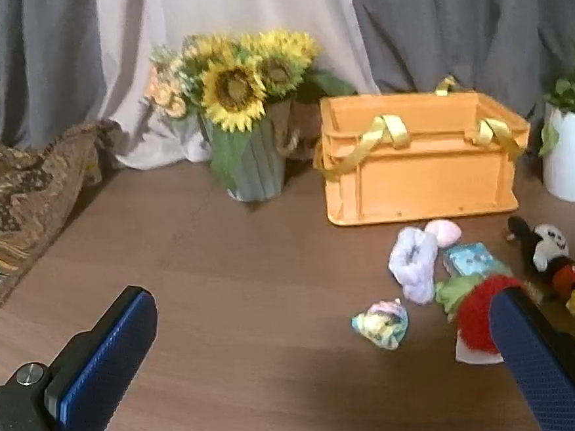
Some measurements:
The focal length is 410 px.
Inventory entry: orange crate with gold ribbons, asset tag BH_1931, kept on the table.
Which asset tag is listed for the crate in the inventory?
The crate's asset tag is BH_1931.

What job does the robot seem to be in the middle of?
It seems to be getting ready to pick up the small soft items, perhaps to put them in the crate.

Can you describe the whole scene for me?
A brown wooden-looking surface holds an orange crate with gold ribbons, a pot of sunflowers and a scatter of small, soft-looking colourful items. Grey and white curtains hang behind, a patterned cloth lies on the left, and a white pot with a plant stands on the right. Two dark gripper fingers reach in from the bottom corners.

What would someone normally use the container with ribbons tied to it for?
Storing or carrying things

Quick one: is the object at (381, 322) under 11 cm wide? Write 1 for yes and 0 for no.
1

